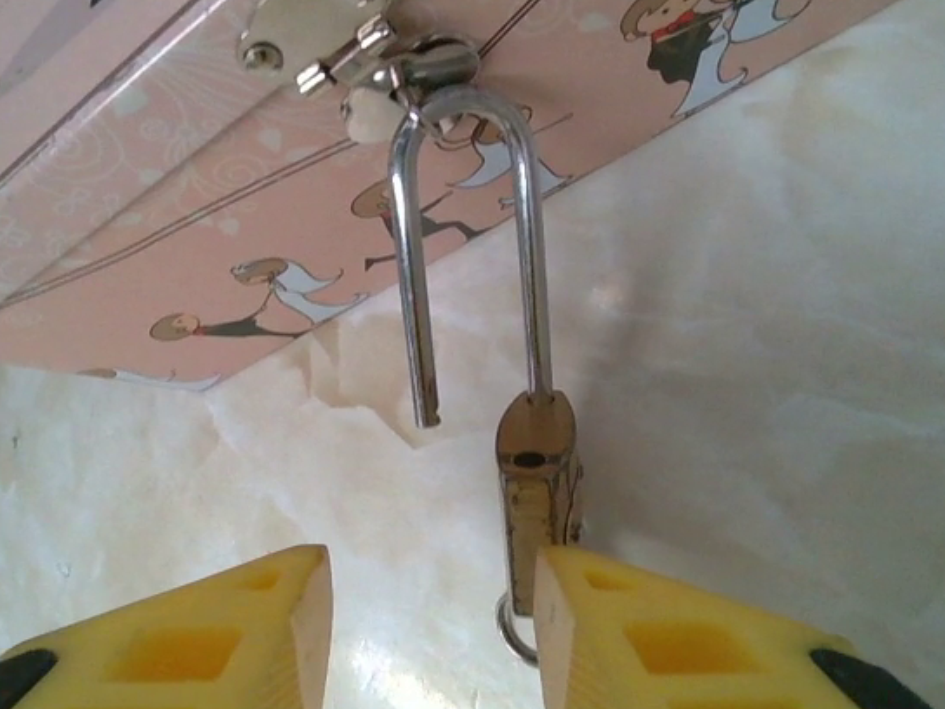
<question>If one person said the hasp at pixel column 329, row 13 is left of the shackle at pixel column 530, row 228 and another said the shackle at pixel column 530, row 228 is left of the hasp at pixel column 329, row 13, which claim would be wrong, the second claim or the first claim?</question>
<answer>the second claim</answer>
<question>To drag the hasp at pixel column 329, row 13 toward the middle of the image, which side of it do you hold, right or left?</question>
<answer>right</answer>
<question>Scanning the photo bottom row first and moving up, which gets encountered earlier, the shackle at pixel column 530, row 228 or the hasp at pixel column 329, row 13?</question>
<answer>the shackle</answer>
